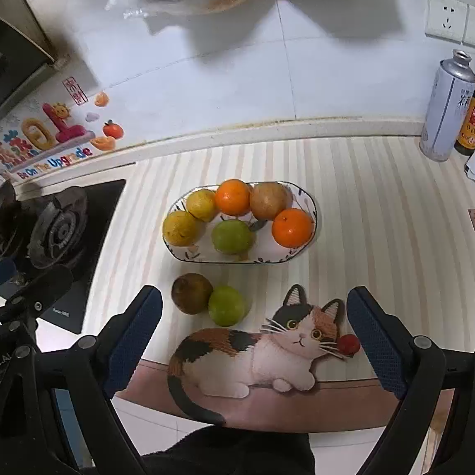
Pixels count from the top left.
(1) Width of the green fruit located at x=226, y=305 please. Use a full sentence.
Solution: The green fruit located at x=226, y=305 is approximately 59 millimeters in width.
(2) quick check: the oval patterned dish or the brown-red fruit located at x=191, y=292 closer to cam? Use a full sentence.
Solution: Between the oval patterned dish and the brown-red fruit located at x=191, y=292, the one more in the foreground is the brown-red fruit.
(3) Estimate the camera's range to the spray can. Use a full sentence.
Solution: Seen from the camera, the spray can lies at a depth of 340 millimeters.
